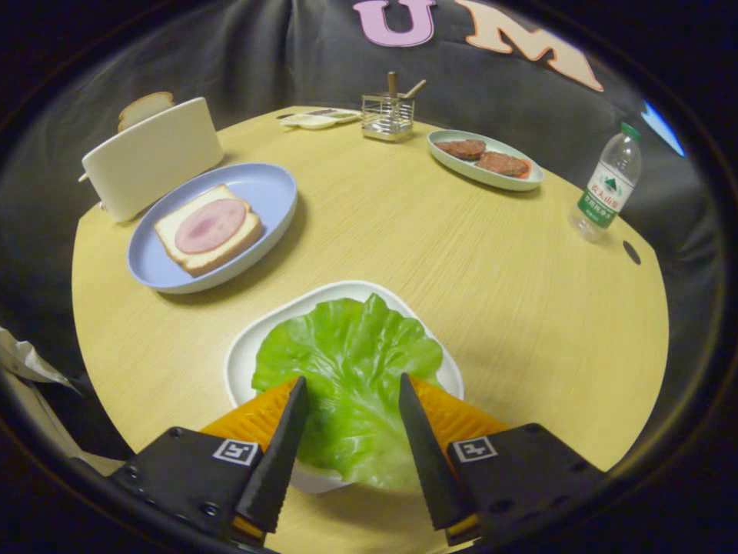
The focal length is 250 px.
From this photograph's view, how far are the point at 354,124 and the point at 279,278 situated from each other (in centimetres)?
47.8

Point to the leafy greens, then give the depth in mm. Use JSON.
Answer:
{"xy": [352, 377], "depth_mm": 139}

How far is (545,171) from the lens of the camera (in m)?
0.38

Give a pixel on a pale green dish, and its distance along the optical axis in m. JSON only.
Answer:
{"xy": [484, 160], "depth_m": 0.331}

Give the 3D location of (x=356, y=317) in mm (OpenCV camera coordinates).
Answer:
(-8, 30, 162)

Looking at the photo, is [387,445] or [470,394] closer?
[387,445]

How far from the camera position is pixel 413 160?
0.36m

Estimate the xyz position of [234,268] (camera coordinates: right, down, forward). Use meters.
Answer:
(-0.111, -0.009, 0.188)

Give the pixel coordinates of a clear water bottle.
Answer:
(606, 185)

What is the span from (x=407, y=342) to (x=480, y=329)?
3.01 inches

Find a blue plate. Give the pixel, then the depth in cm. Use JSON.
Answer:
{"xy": [267, 185], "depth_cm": 27.3}

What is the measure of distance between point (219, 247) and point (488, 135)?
0.70 meters

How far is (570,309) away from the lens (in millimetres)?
196

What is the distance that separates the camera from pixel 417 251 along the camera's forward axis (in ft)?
0.79

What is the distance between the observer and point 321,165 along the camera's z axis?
1.142 feet

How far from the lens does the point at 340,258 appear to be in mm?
235

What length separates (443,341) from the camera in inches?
7.33

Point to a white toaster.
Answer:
(152, 158)

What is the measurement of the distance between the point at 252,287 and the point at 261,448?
0.17 meters

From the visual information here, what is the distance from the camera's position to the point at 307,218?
0.886 ft

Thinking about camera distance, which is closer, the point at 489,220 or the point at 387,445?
the point at 387,445

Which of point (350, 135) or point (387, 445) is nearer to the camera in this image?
point (387, 445)

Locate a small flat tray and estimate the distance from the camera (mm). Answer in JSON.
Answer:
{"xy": [319, 118], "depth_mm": 475}
